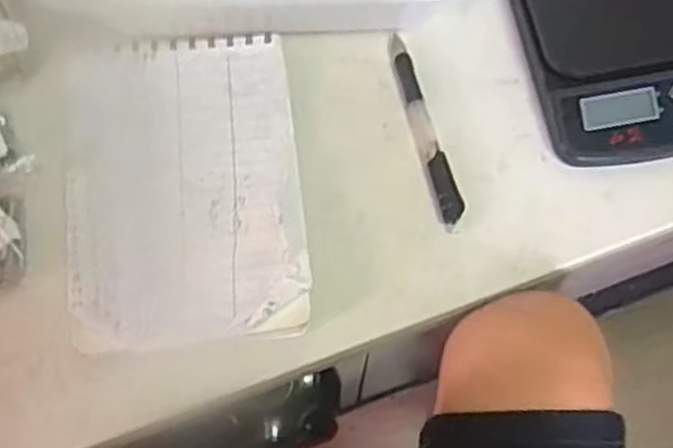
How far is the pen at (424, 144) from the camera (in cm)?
48.8
